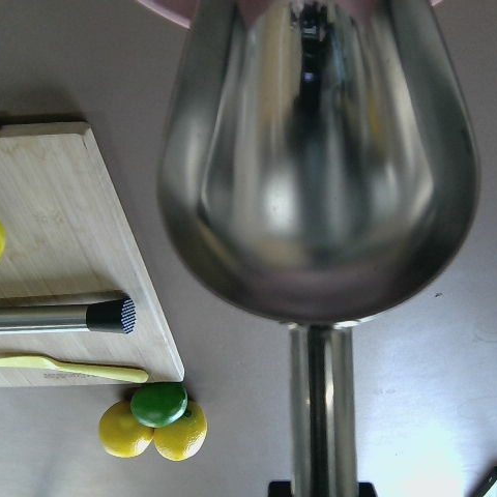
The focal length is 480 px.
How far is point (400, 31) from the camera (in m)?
0.132
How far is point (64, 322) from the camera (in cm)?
42.7
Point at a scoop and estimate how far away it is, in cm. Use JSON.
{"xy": [318, 183], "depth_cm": 11.7}
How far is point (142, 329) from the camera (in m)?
0.475
